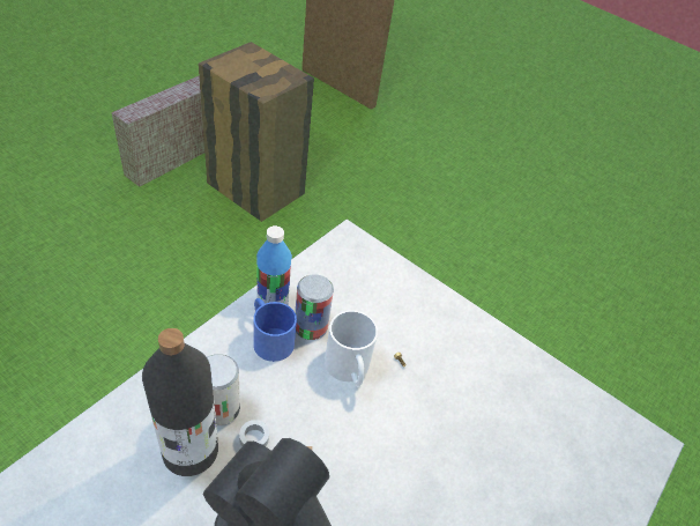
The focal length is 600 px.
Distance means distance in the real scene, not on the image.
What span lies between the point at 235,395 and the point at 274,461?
300 mm

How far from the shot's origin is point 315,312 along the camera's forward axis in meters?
1.078

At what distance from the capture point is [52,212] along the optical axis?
2.499 metres

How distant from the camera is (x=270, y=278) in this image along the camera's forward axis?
109.2cm

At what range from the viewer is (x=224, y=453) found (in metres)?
0.971

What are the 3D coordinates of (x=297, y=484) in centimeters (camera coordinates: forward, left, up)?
(66.1, 5.8, -24.7)

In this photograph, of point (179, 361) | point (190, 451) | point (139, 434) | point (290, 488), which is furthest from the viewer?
point (139, 434)

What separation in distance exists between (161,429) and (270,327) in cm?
34.5

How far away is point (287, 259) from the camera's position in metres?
1.081

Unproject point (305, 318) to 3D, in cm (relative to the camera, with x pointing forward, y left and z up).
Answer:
(109.4, 8.1, -10.2)

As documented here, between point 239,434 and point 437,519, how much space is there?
0.346 metres

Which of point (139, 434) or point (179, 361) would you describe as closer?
point (179, 361)

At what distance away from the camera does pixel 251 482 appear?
66.2cm

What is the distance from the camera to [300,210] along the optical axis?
8.814 feet

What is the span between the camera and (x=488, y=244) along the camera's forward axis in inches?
105.78

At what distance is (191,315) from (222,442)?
130.6cm

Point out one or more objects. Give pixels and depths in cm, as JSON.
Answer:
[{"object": "bottle", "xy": [181, 405], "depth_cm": 78.0}, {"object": "mug", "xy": [350, 335], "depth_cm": 112.4}, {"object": "can", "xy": [313, 306], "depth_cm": 106.5}]

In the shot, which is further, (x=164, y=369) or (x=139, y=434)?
(x=139, y=434)
